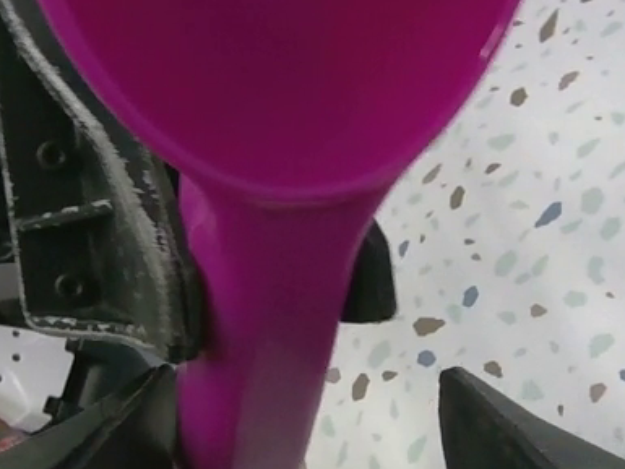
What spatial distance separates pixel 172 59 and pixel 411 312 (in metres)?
0.409

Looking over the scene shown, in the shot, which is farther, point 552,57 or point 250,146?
point 552,57

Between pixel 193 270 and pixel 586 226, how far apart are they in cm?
36.1

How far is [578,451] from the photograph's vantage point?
9.3 cm

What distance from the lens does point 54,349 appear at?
44.1 centimetres

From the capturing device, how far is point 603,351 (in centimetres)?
34.4

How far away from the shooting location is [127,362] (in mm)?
467

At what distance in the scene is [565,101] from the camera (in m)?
0.465

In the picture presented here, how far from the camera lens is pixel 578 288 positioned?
0.376 meters

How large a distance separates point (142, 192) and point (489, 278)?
1.208 feet

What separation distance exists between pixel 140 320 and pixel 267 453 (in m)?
0.032

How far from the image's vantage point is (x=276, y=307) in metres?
0.086

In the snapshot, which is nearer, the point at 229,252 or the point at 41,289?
the point at 229,252

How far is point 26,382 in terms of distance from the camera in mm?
423

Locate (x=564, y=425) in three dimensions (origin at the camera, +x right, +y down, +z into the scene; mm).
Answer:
(136, 104, 336)

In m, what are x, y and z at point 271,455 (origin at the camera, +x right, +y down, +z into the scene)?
(-0.007, 0.038, 0.108)

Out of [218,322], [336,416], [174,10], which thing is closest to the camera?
[174,10]

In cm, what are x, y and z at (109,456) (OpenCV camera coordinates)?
(-3.2, 3.5, 9.8)

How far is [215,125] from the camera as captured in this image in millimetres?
72

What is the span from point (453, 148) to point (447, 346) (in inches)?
7.03

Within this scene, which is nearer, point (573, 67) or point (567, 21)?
point (573, 67)

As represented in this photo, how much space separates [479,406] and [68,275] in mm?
85

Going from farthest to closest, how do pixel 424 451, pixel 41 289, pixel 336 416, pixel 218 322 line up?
pixel 336 416, pixel 424 451, pixel 41 289, pixel 218 322
